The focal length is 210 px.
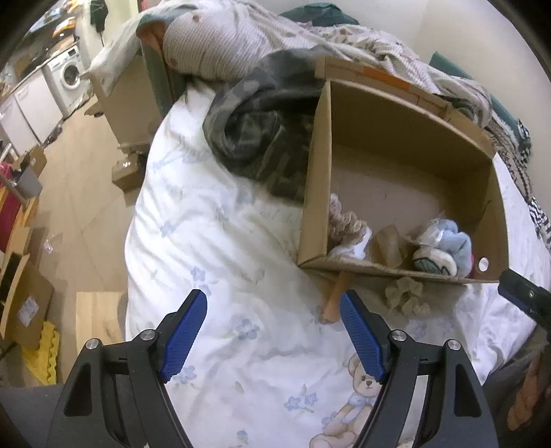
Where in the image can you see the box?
(319, 193)

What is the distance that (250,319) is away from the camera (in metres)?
0.193

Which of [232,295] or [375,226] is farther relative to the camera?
[375,226]

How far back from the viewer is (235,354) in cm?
17.6

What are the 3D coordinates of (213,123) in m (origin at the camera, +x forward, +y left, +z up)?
(0.235, 0.076, 0.141)

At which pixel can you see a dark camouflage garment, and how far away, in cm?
[262,138], 24.2 cm

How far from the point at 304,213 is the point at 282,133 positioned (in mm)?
108

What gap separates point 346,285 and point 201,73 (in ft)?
1.576

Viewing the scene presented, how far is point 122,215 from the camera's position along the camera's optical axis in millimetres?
755

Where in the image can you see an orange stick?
(336, 299)

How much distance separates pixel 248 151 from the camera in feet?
0.805

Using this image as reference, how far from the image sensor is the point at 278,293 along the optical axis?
205mm

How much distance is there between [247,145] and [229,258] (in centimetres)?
13.9

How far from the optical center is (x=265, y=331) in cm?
18.9

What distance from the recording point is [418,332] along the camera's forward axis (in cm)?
19.4

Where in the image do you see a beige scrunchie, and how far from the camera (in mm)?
[406,296], 188 mm

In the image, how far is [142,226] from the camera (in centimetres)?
22.9

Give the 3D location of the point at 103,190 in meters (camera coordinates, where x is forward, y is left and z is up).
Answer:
(0.809, 0.868, 0.227)

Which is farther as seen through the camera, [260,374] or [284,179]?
[284,179]

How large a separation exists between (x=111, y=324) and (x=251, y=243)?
1.748 ft

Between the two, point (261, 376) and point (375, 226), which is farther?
point (375, 226)
